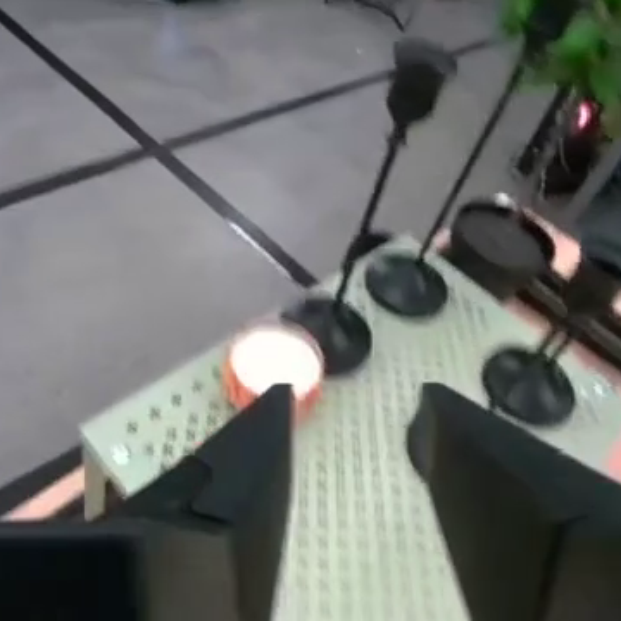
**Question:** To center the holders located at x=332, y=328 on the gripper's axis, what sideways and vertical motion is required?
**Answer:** 0.005m right, 0.087m down.

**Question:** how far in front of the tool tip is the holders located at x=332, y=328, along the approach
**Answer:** Approx. 0.268m.

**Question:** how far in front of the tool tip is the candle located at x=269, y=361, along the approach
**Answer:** Approx. 0.222m.

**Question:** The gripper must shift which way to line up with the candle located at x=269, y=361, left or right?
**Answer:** Left.

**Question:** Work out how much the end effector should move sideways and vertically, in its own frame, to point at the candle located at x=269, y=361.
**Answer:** 0.036m left, 0.090m down.

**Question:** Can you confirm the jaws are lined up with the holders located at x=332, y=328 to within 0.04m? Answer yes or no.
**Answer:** No.

